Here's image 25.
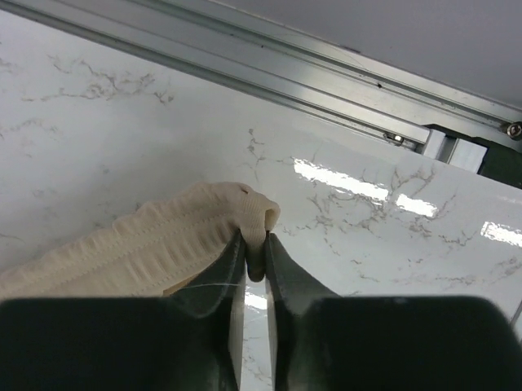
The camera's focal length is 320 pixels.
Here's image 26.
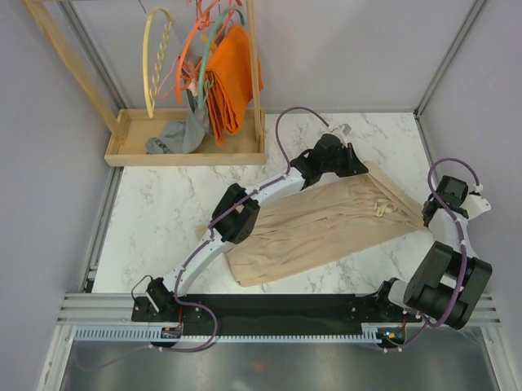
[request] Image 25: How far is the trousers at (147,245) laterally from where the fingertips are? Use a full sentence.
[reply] With respect to the gripper tips, the lateral displacement of the trousers at (147,245) is 59 millimeters to the left.
